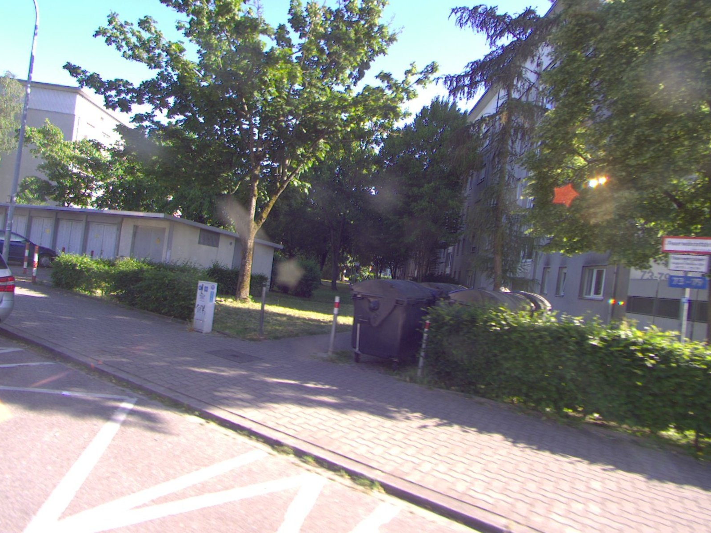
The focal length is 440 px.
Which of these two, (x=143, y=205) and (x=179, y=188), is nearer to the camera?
(x=179, y=188)

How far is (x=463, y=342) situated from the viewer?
6.22 metres

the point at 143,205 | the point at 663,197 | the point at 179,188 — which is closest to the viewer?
the point at 663,197

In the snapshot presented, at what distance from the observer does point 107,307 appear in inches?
392

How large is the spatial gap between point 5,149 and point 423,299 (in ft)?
161

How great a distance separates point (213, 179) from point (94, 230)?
10.2 m

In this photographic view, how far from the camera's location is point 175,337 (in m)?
7.61

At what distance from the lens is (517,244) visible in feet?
52.8

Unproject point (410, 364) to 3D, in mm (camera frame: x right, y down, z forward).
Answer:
(961, 1682, 7780)

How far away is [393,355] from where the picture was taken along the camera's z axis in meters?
7.05

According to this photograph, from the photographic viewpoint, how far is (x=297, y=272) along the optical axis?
21.9 m

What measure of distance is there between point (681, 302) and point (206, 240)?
1666 centimetres

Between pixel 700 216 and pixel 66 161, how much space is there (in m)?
39.2

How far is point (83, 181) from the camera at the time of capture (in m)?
33.7

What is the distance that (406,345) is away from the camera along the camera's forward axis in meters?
7.23

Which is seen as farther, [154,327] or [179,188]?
[179,188]

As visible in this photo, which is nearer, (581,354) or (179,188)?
(581,354)

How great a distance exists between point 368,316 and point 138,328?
4.36m

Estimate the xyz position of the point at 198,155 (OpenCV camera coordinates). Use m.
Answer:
(-4.80, -3.24, 13.29)

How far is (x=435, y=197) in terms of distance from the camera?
33.1 meters

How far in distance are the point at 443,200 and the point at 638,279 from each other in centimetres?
1432

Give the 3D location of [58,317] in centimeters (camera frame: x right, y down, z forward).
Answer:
(-560, 92, 805)

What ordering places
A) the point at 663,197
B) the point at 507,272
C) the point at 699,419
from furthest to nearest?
the point at 507,272 → the point at 663,197 → the point at 699,419
